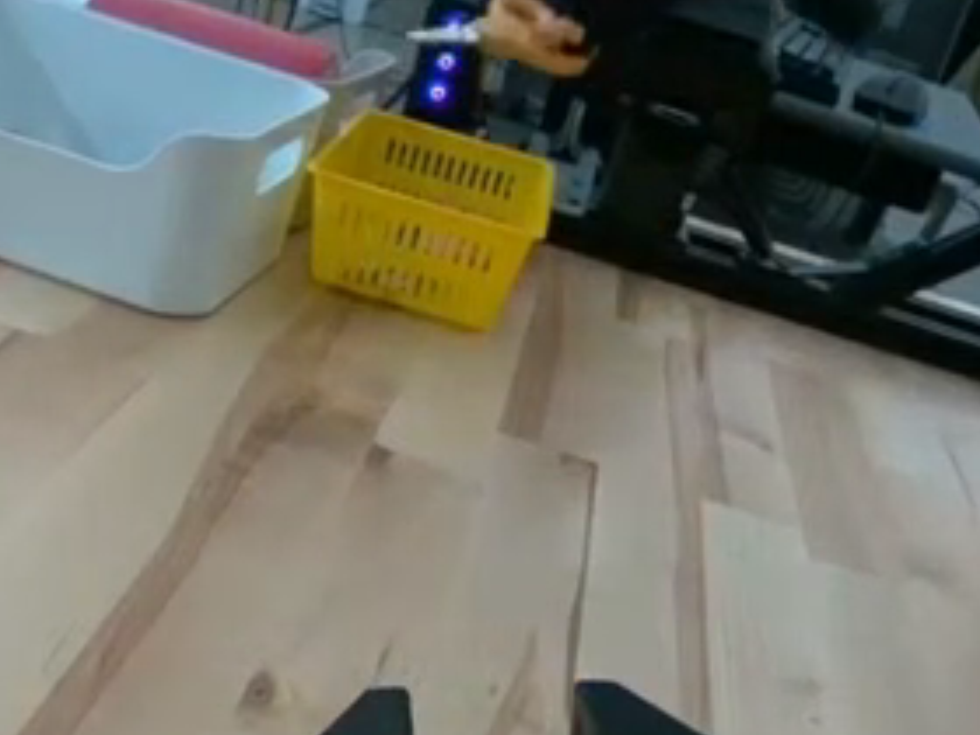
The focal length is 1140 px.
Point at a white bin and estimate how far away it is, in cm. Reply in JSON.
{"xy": [47, 173], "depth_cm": 45.7}
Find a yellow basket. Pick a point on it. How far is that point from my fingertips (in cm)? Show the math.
Where the fingertips would meet: pixel (494, 732), depth ≈ 11.0 cm
Yellow basket: pixel (453, 239), depth ≈ 52.2 cm
Forward = object depth − fingertip depth = 52.2 − 11.0 = 41.2 cm
Right of the fingertips ≈ 1.9 cm
Down from the fingertips ≈ -15.4 cm
Total distance = √(forward² + right² + down²) = √(41.2² + 1.9² + (-15.4)²) = 44.0 cm
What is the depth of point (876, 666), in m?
0.392
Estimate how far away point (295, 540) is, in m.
0.371
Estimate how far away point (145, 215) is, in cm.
45.3
